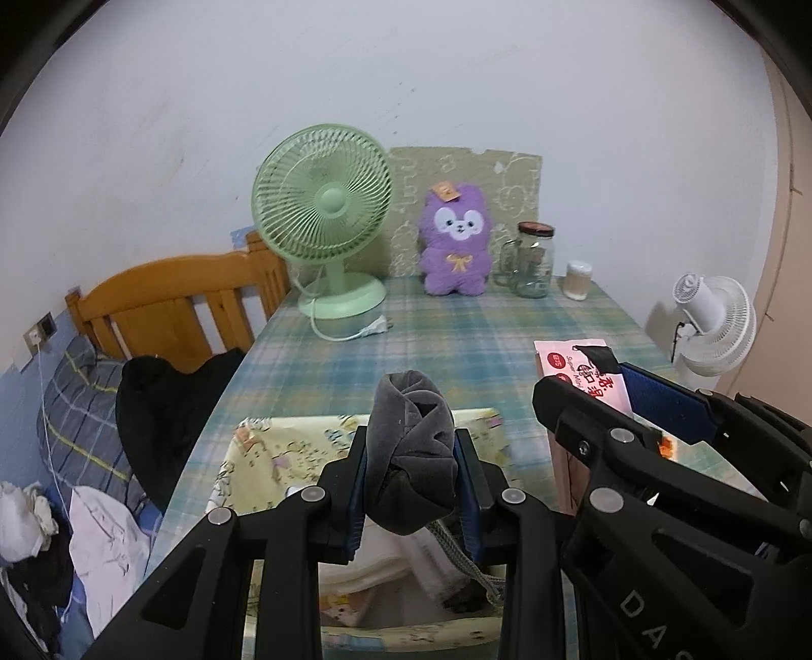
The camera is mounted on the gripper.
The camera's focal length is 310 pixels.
[request] If a gripper carried one of them right in front of its camera, which would leave more of the scene visible, the grey velvet pouch or the purple plush toy?
[reply] the grey velvet pouch
[request] A curtain is lowered over the photo from its top edge. Which of the purple plush toy or the grey velvet pouch gets covered first?
[reply] the purple plush toy
[request] If the camera fired its flash, would the grey velvet pouch catch less of that light than the purple plush toy?
[reply] no
[request] With y pointing up, when moving the mouse from the purple plush toy to the grey velvet pouch, is the vertical offset negative or positive?
[reply] negative
